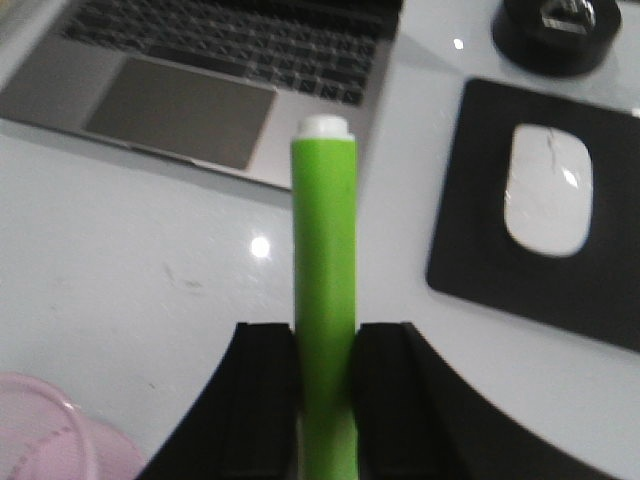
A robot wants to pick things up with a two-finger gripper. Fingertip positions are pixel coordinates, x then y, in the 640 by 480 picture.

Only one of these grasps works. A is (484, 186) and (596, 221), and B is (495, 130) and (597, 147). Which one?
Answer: A

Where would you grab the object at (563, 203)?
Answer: [[486, 180], [596, 206]]

